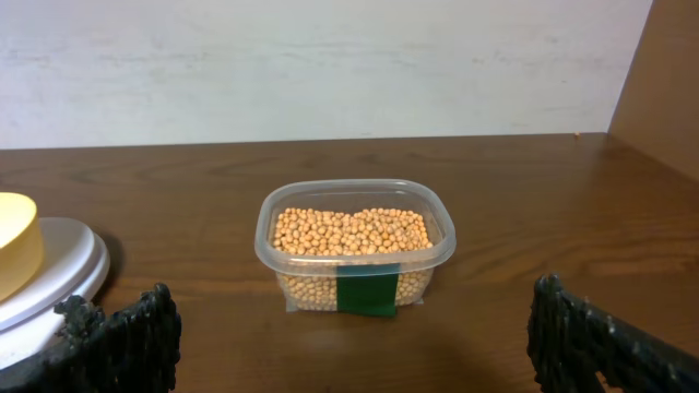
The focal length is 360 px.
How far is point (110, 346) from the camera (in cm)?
7.3
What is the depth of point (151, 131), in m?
0.583
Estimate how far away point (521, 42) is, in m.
0.556
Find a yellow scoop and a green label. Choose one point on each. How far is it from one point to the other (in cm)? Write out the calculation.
Yellow scoop: pixel (20, 233), depth ≈ 25.6 cm
Green label: pixel (365, 290), depth ≈ 27.5 cm
Gap in the image plane ≈ 25.7 cm
Depth gap = 27.5 − 25.6 = 1.9 cm
Straight-line distance = √(gap in the image plane² + depth gap²) = √(25.7² + 1.9²) = 25.8 cm
